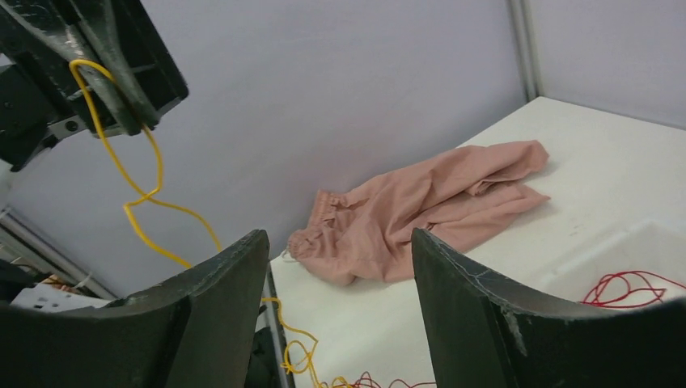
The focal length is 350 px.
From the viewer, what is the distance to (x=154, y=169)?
0.644 meters

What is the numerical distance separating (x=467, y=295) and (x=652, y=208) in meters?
0.534

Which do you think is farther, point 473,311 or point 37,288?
point 37,288

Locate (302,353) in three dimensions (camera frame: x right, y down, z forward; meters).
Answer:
(-0.059, 0.243, 0.534)

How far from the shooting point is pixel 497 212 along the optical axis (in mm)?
524

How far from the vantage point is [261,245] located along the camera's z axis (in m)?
0.135

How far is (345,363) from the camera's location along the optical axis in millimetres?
488

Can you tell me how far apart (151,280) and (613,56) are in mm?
972

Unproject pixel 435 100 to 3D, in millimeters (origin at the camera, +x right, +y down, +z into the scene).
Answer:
(204, -205, 755)

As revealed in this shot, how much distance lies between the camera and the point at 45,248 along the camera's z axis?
0.619 m

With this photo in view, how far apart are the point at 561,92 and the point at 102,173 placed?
919 mm

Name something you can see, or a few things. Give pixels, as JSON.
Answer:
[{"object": "hanging yellow cable", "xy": [133, 182]}]

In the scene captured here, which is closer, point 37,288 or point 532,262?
point 37,288

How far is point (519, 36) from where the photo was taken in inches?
28.80

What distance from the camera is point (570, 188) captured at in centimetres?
54.3

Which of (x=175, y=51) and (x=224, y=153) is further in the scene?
(x=224, y=153)

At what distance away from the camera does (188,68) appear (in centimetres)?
59.1

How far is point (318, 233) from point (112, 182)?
0.385 m
